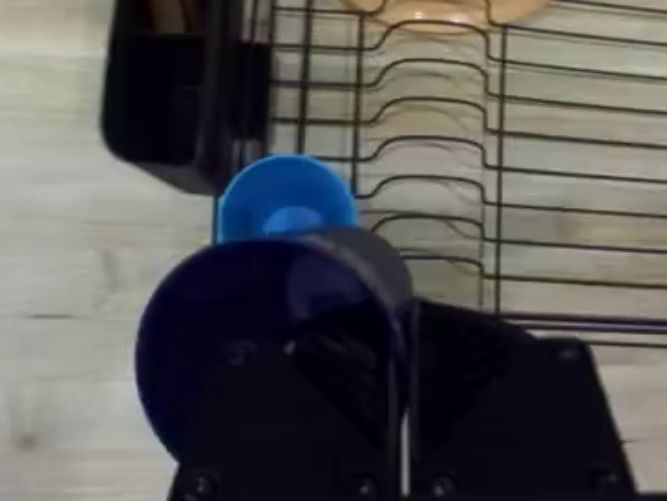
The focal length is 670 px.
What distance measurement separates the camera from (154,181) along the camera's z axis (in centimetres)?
49.3

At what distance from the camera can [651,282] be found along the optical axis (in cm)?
50.2

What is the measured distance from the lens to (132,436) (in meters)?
0.477

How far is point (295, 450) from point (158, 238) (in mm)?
382

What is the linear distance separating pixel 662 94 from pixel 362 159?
249 millimetres

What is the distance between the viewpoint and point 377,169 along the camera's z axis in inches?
19.66

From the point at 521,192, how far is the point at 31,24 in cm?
37.7

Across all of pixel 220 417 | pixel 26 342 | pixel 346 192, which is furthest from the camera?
pixel 26 342

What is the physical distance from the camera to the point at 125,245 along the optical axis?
48.8 centimetres

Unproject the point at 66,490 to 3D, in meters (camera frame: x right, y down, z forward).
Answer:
(-0.180, 0.164, 0.473)

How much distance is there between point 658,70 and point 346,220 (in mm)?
304

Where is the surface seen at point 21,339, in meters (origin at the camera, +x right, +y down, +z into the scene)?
(-0.213, 0.061, 0.479)

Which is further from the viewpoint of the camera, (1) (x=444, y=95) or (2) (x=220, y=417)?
(1) (x=444, y=95)

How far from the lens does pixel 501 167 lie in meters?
0.503

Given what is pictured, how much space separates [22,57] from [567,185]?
1.346 ft

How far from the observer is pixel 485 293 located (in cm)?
49.6

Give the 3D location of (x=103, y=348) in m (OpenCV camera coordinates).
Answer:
(-0.159, 0.068, 0.481)

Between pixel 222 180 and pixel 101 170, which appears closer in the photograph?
pixel 222 180

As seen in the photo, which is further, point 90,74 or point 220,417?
point 90,74

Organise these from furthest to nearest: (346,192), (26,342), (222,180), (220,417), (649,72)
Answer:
(649,72) > (26,342) > (222,180) > (346,192) > (220,417)

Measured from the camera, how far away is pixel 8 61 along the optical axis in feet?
1.624

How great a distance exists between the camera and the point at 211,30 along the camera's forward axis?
0.378 m

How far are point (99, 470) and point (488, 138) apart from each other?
368mm
